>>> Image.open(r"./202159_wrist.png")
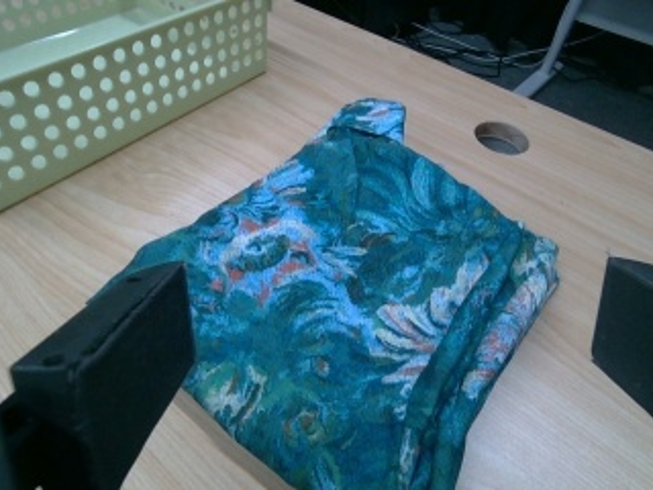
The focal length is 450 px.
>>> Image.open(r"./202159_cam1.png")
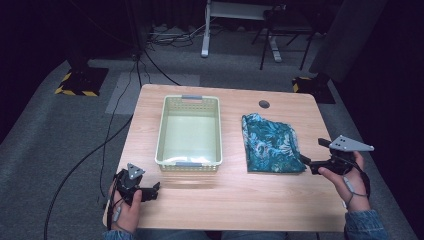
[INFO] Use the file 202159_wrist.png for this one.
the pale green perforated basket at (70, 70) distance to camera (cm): 27.9
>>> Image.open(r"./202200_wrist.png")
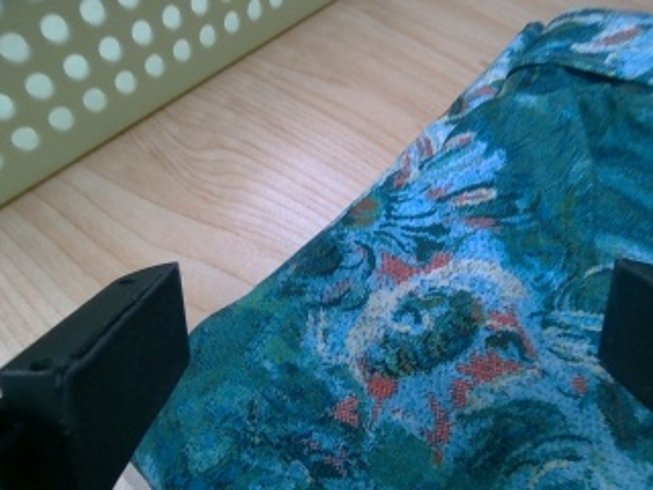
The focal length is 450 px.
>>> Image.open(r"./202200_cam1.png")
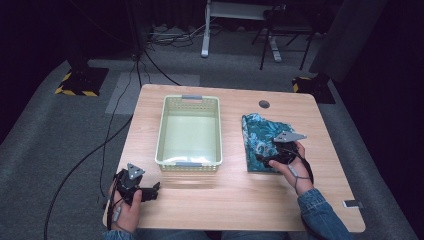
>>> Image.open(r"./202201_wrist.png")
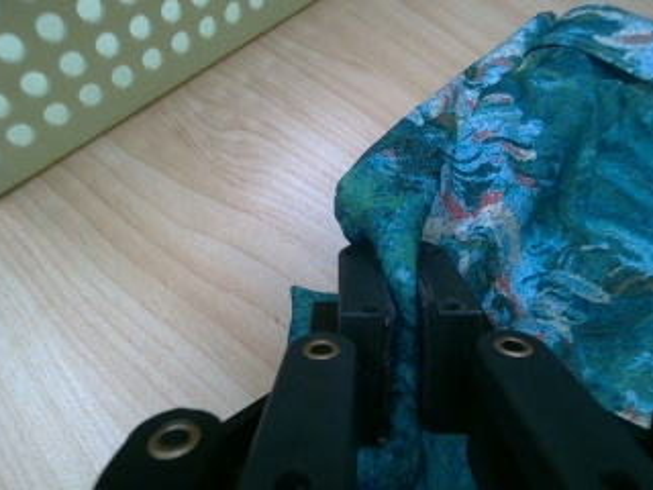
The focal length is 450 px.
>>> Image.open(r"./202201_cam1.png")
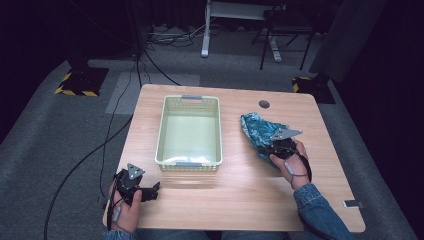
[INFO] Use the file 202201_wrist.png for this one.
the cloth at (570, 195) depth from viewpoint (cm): 13.9
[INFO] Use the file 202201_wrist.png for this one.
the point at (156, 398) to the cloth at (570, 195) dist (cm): 15.3
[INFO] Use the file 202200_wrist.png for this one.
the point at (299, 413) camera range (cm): 11.8
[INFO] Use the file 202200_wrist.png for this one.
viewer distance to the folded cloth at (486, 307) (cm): 13.0
